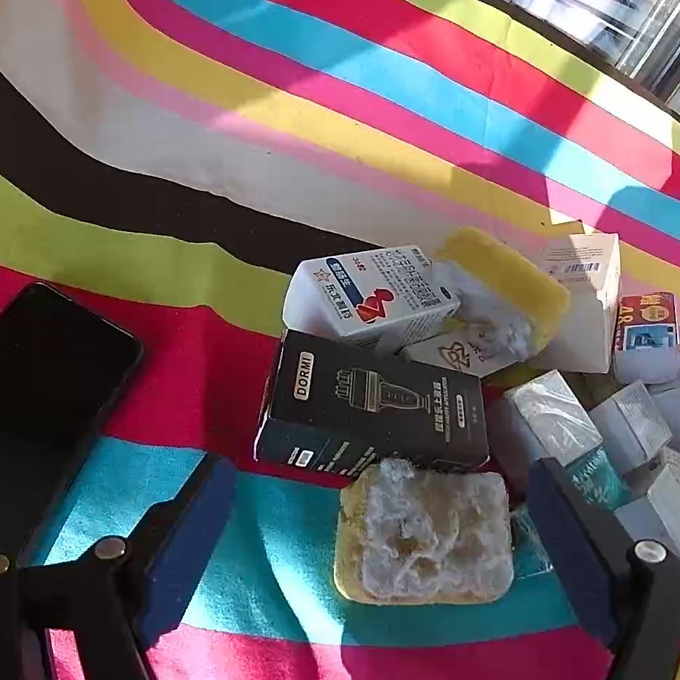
Does the black phone appear somewhere other than left of the photo's centre?
=> no
In this photo, which way should my eyes move to go from the yellow sponge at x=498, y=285 to the black phone, left or right?
=> left
If a sensor reports each object's distance from the lens in meters, which reading would be lower, the yellow sponge or the black phone?
=> the black phone
Would `dist(the black phone) < dist(the yellow sponge)` evaluate to true, with dist measured from the camera?
=> yes
If the picture loses rows of pixels from its top, does the black phone outlast the yellow sponge?
=> yes
Suppose two copies of the yellow sponge slid sideways at the same speed in opposite directions. Which way, left or right, is the one that exits the photo last going?
=> left
